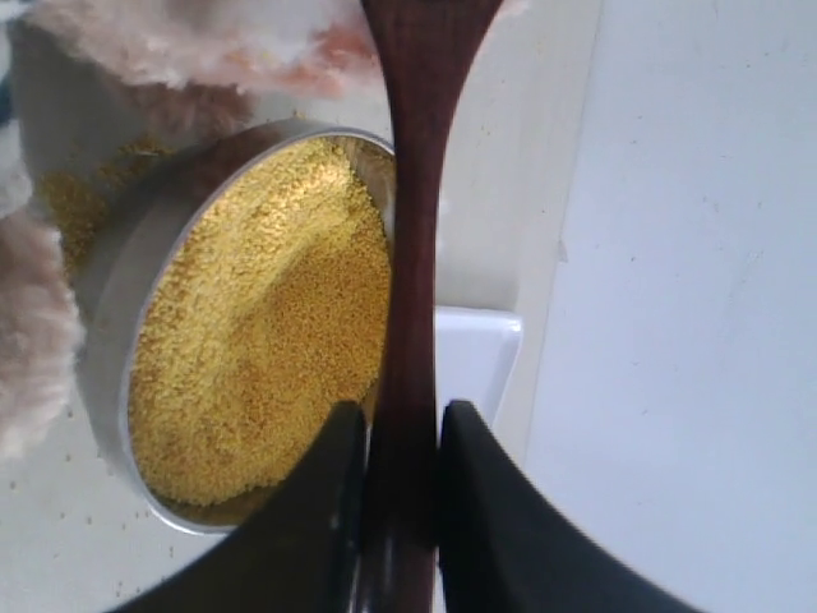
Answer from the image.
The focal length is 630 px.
Operator: For a narrow frame that holds only half the photo, left or right, which half should go in so the part of the metal bowl seen at (x=160, y=210) is excluded?
Robot: right
Operator: If the metal bowl seen at (x=160, y=210) were pushed sideways toward the image's nearest edge, would it go left or right?
Robot: left
